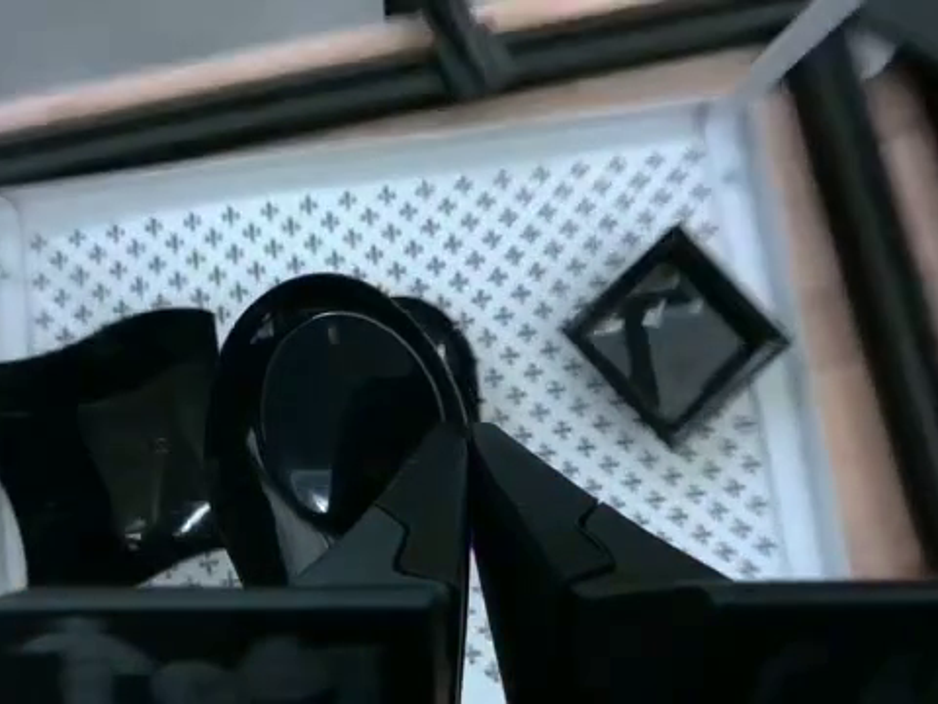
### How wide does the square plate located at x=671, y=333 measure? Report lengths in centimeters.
Around 6.1 cm.

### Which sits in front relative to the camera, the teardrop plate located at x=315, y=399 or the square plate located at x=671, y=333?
The teardrop plate.

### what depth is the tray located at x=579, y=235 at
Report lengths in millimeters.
Around 261 mm.

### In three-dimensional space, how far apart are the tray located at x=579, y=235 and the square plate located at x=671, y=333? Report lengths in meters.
Around 0.054 m.

